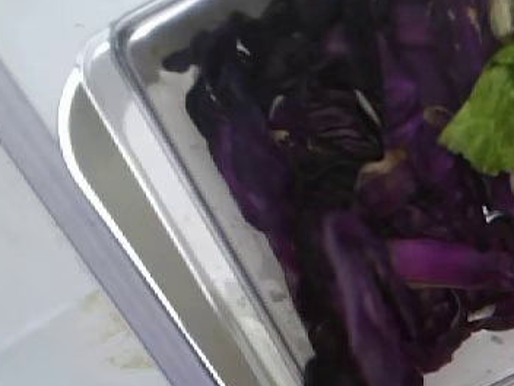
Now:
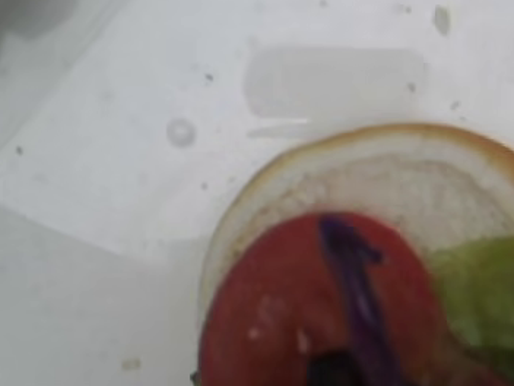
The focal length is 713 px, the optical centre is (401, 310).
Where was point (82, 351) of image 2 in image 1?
out of view
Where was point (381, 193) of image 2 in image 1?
out of view
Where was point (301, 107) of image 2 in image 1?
out of view
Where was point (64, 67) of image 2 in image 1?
out of view
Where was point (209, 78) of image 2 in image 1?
out of view
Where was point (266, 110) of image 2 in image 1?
out of view
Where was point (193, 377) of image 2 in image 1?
out of view
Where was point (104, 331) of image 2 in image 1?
out of view
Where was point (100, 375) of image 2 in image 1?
out of view
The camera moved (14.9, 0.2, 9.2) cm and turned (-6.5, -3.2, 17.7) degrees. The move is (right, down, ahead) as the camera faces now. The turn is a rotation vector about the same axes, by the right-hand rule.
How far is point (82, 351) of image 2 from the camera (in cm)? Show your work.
Same point in image 1: out of view, so can't triangulate
Depth: about 16.9 cm
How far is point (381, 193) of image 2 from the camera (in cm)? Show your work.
Same point in image 1: out of view, so can't triangulate
Depth: about 14.5 cm
